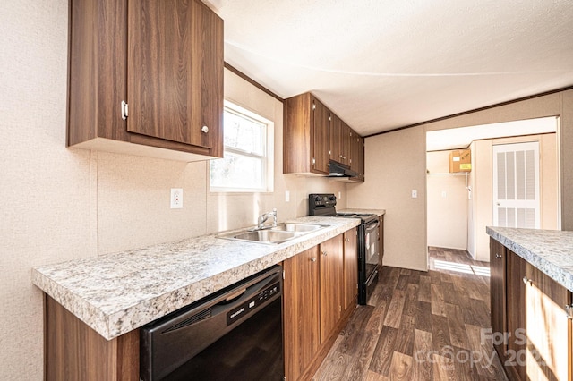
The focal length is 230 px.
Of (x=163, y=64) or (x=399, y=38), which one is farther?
(x=399, y=38)

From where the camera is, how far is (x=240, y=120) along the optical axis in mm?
2049

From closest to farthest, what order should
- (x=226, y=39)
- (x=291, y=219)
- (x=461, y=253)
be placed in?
1. (x=226, y=39)
2. (x=291, y=219)
3. (x=461, y=253)

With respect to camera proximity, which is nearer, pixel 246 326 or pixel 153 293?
pixel 153 293

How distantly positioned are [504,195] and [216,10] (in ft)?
16.3

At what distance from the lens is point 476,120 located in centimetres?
322

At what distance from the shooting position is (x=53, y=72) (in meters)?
0.95

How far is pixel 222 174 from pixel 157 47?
0.99m

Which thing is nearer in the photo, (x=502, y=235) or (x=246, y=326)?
(x=246, y=326)

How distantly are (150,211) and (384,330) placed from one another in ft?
7.03

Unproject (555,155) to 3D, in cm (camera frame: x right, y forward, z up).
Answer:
(415, 356, 55)

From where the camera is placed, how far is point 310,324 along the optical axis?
1519 millimetres

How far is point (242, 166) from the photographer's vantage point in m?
2.06

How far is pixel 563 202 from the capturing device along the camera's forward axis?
2.64 meters

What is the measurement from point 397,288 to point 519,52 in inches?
106

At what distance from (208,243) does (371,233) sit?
215cm

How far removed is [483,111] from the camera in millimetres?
3162

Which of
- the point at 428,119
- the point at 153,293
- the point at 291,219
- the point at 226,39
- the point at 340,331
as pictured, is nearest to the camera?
the point at 153,293

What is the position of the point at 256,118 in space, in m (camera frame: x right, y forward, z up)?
(-0.28, 2.15, 0.67)

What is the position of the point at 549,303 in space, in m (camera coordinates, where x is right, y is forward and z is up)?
(1.13, 0.99, -0.49)

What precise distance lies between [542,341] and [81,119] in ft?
7.20

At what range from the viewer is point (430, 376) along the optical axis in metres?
1.54

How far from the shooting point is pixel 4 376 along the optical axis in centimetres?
81
